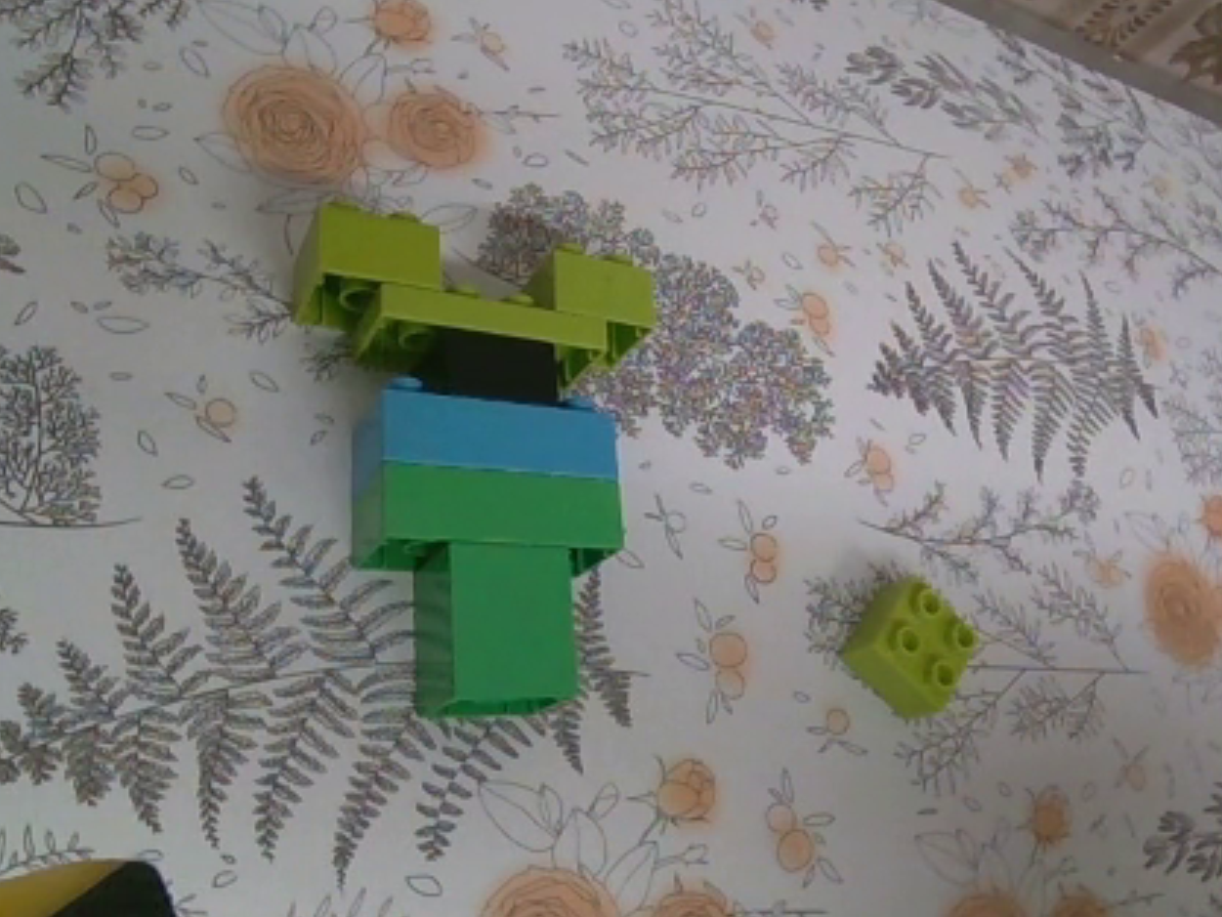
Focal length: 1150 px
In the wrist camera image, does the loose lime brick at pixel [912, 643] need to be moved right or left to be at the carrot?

Left

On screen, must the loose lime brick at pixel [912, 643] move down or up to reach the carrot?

Up

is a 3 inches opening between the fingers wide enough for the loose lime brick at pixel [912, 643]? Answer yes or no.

Yes

